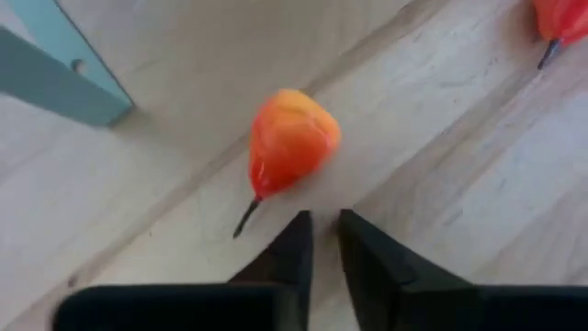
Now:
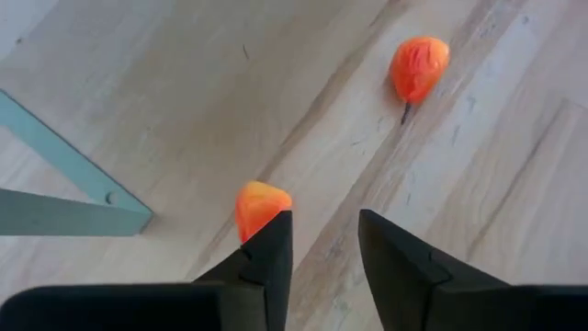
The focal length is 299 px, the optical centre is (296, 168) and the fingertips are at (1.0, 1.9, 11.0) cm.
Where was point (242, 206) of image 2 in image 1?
[265, 121]
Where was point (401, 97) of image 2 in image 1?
[543, 31]
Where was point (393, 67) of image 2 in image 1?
out of view
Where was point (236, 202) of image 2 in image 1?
[258, 117]
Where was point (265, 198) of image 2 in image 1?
[308, 117]
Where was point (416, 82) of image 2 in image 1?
[575, 14]
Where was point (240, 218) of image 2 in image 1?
[258, 140]
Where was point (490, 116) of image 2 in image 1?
out of view
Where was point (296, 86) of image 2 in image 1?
out of view
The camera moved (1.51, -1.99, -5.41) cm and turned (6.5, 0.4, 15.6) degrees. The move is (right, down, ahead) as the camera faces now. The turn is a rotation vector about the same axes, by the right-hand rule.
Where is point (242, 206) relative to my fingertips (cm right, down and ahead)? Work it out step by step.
Same point in image 1: (265, 121)
Lens distortion: small
With the camera's turn undone = (265, 121) rotated by (-6.5, -0.4, -15.6) degrees = (256, 165)
Shift in y = 165 - 206 = -41 px
Pixels from centre = 165 - 168 = -3 px
Depth = (focal length * move down - pixels from centre * move ahead) / shift = (299 * (-1.99) - (-3) * (-5.41)) / (-41) = (-595.01 - 16.23) / (-41) = -611.24 / (-41) = 14.9 cm
Right of the camera = (x - centre x) * depth / focal length = (242 - 296) * 14.9 / 299 = -2.7 cm
Down from the camera = (y - centre y) * depth / focal length = (206 - 168) * 14.9 / 299 = 1.9 cm
From the fingertips = (right, down, depth) - fingertips = (-2.7, 1.9, 14.9) - (1.0, 1.9, 11.0) = (-3.7, 0.0, 3.9) cm
Between the fingers? no
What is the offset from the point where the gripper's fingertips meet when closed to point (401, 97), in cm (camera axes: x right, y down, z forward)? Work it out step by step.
Same point in image 1: (543, 31)
Lens distortion: small
With the camera's turn undone = (543, 31) rotated by (-6.5, -0.4, -15.6) degrees = (488, 14)
Shift in x = 488 - 401 = 87 px
Pixels from centre = 488 - 296 = 192 px
Depth = (focal length * move right - pixels from centre * move ahead) / shift = (299 * 1.51 - 192 * (-5.41)) / 87 = (451.49 - (-1038.72)) / 87 = 1490.21 / 87 = 17.1 cm
Right of the camera = (x - centre x) * depth / focal length = (401 - 296) * 17.1 / 299 = 6.0 cm
Down from the camera = (y - centre y) * depth / focal length = (97 - 168) * 17.1 / 299 = -4.1 cm
From the fingertips = (right, down, depth) - fingertips = (6.0, -4.1, 17.1) - (1.0, 1.9, 11.0) = (5.0, -6.0, 6.1) cm
Between the fingers? no
